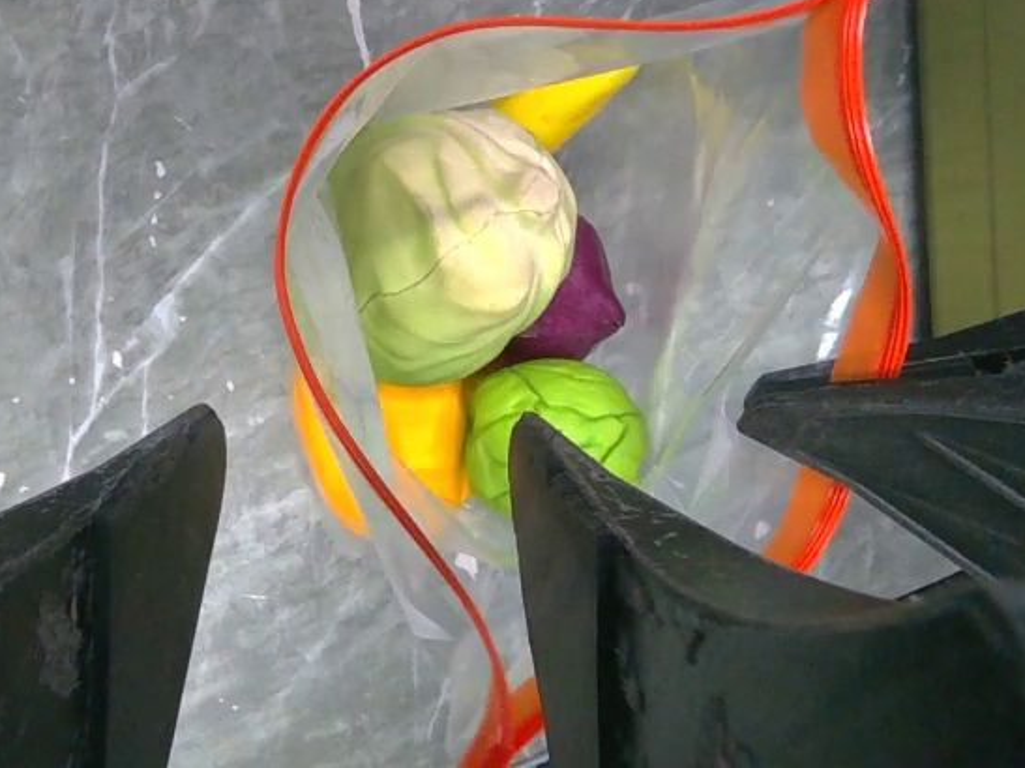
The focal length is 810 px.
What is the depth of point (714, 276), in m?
0.431
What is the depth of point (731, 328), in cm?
43.5
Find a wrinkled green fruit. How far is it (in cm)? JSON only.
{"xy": [450, 188], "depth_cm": 23.5}
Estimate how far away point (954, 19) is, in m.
0.418
